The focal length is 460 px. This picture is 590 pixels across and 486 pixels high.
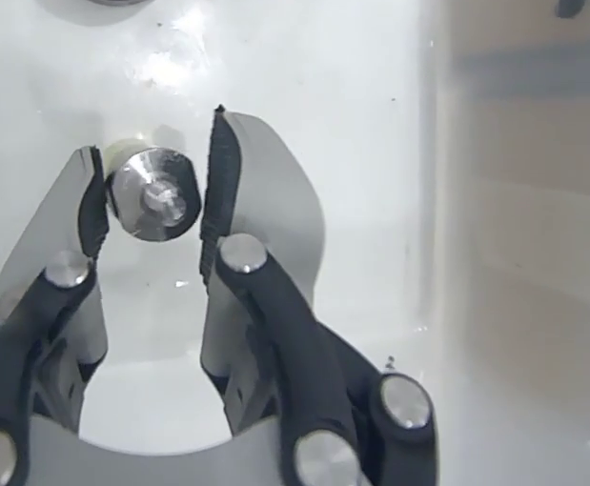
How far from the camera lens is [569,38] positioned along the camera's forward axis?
0.446 ft

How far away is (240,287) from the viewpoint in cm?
8.6

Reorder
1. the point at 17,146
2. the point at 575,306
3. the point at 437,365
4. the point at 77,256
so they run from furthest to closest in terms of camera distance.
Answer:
the point at 437,365
the point at 575,306
the point at 17,146
the point at 77,256

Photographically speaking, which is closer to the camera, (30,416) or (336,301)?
(30,416)

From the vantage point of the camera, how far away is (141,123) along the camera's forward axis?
0.148 meters

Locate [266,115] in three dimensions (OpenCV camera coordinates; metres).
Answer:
(-0.011, -0.046, 0.165)

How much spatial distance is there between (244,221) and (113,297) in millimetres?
88

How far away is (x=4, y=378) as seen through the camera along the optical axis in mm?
64

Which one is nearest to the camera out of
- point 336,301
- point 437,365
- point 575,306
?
point 575,306

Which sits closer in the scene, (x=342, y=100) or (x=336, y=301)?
(x=342, y=100)

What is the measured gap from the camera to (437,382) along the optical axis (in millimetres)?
223

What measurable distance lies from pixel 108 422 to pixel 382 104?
0.161 meters

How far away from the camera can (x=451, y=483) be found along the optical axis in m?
0.236

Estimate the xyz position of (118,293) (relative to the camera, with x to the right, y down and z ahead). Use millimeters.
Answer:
(-65, 19, 163)

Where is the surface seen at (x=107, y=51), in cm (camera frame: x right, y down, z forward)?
(-6.2, -6.3, 13.6)

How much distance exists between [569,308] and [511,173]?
4.3cm

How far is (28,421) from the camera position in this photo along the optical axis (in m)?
0.062

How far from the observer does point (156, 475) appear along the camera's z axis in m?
0.061

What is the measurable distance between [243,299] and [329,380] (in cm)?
2.0

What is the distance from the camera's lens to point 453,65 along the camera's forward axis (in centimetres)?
17.6

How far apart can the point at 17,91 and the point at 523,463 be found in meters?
0.223

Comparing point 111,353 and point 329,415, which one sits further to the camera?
point 111,353
